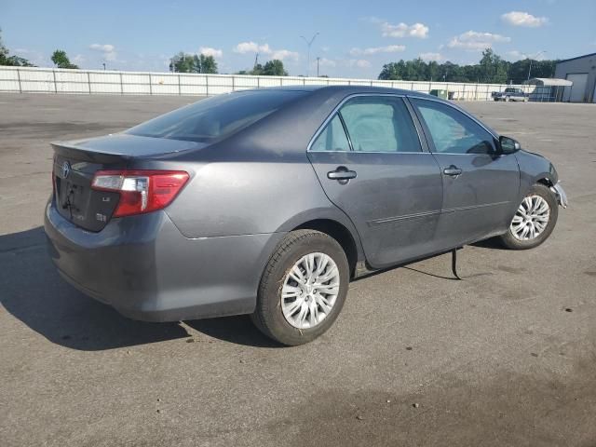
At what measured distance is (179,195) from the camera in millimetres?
2701

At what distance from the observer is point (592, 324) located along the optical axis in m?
3.70

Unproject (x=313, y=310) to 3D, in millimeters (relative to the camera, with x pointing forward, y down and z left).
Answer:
(3311, 564, -99)

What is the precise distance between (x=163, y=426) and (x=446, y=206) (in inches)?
106

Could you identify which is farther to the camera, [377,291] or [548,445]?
[377,291]

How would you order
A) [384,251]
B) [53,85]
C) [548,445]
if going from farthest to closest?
[53,85] > [384,251] > [548,445]

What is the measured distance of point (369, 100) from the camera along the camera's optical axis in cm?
378

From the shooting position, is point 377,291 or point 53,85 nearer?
point 377,291

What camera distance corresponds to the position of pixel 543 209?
5.38 m

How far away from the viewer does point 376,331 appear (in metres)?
3.54

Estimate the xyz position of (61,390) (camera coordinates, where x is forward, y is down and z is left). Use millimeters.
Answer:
(2764, 904, 1276)

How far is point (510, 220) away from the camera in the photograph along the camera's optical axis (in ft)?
16.4

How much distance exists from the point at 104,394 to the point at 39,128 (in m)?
16.2

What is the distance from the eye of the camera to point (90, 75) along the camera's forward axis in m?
55.0

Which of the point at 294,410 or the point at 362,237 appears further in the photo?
the point at 362,237

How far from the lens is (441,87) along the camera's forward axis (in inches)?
2835

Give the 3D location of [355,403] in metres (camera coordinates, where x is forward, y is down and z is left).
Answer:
(2.71, 0.96, -0.30)

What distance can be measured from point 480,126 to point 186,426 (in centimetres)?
362

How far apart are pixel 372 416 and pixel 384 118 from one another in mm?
2180

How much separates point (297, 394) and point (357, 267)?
45.6 inches

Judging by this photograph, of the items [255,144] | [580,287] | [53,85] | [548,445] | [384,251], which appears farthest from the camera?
[53,85]

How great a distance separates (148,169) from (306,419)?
1525 millimetres

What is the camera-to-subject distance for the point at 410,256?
3.97 m
